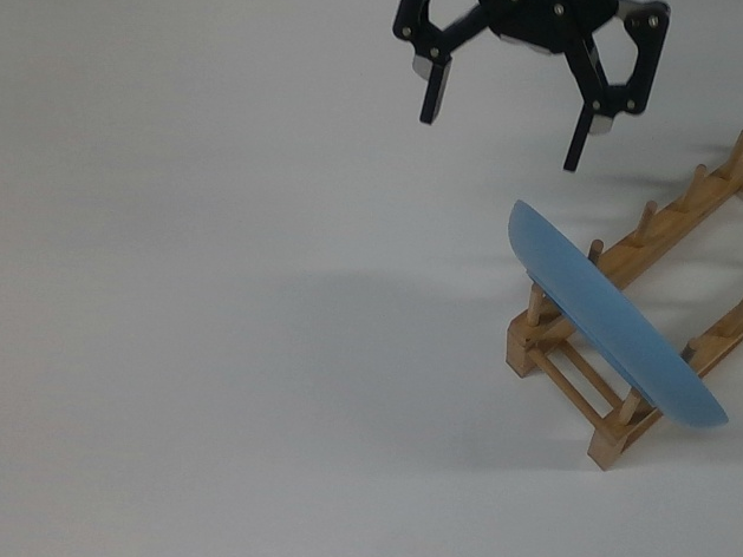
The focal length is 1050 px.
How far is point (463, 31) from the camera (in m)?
0.57
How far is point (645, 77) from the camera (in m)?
0.57
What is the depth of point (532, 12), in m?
0.56
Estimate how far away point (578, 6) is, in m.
0.56
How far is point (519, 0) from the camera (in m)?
0.56
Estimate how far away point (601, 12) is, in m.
0.56
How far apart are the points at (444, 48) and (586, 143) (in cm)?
9.5
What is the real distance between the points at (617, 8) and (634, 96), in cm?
4.8
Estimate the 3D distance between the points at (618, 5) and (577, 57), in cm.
3.5
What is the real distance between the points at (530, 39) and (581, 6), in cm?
3.3
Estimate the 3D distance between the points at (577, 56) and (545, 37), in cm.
2.1
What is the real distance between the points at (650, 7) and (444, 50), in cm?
11.4
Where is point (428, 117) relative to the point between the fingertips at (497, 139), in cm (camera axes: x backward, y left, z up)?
0.6, 4.0, 1.3
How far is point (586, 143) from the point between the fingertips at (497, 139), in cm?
5.2
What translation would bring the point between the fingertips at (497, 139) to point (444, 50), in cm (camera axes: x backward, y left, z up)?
2.8, 2.9, 4.8
